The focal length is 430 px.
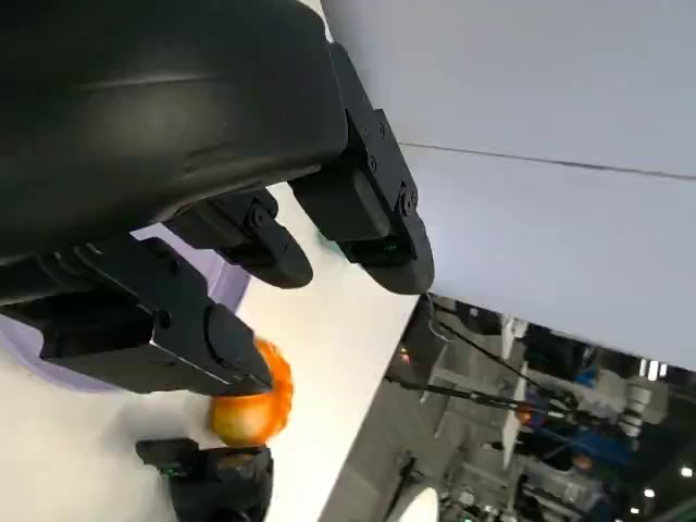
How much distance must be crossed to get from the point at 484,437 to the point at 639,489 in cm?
157.3

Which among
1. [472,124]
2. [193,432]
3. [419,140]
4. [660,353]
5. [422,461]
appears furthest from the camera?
[422,461]

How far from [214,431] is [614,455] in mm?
5139

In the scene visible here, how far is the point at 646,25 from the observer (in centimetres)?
31.9

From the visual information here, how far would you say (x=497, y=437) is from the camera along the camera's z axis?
479.0 cm

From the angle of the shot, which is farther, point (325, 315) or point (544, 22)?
point (325, 315)

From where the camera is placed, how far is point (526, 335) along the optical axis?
2.02 m

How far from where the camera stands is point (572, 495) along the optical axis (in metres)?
4.65

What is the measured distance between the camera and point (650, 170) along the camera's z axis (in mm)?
410

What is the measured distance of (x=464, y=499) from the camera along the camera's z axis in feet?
11.15

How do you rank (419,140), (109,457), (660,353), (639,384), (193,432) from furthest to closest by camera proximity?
(639,384) > (660,353) > (419,140) > (193,432) > (109,457)

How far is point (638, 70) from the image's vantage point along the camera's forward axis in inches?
13.63

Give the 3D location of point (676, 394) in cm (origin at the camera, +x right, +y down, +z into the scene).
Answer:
(293.5, 120.0, 384.5)

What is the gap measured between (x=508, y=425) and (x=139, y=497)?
3.34m

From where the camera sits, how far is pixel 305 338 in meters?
0.53

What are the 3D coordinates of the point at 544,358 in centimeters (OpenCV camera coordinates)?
(94.3, 47.6, 211.4)

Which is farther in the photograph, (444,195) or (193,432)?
(444,195)

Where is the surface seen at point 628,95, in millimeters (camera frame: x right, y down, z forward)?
(236, -145, 365)

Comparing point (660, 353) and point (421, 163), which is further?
point (660, 353)

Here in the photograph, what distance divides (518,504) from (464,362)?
1924 mm

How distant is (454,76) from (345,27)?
0.13 m

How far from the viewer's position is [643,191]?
1.421 ft

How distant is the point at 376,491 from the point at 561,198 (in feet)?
10.14
